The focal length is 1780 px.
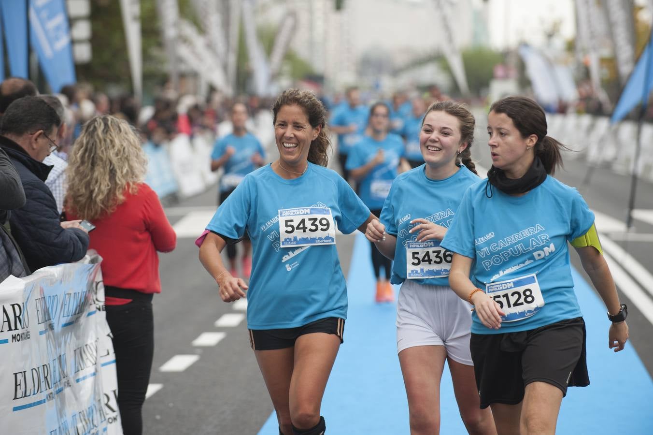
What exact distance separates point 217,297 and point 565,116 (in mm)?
55867

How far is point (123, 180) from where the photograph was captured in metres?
9.68

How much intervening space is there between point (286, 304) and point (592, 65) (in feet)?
209

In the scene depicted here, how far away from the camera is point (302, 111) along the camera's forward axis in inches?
353

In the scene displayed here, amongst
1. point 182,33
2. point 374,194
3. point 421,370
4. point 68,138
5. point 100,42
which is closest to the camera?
point 421,370

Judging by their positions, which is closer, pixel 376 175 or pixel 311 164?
pixel 311 164

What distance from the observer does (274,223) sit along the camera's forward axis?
8758 mm

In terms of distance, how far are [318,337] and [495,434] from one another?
1112mm

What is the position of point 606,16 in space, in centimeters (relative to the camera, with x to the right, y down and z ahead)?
(790, -566, 5022)

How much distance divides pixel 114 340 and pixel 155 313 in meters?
9.24

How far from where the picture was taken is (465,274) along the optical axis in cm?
810

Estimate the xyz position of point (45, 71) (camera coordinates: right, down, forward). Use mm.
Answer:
(-4496, -2327, 28469)

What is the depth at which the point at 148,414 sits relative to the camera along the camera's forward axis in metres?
12.4

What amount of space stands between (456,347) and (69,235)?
2027 millimetres

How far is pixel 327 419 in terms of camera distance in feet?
40.3

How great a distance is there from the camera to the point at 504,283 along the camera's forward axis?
26.0ft

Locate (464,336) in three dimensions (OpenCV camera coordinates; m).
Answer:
(0.70, 0.60, 9.02)

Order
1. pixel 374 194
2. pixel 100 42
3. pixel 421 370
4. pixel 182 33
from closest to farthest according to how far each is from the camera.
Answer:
pixel 421 370 < pixel 374 194 < pixel 182 33 < pixel 100 42

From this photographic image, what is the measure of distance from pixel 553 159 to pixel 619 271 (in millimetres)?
14464

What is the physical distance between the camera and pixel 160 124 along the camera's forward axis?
37656 millimetres

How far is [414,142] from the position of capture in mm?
28766

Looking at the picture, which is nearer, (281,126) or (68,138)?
(281,126)

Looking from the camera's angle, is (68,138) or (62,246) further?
(68,138)
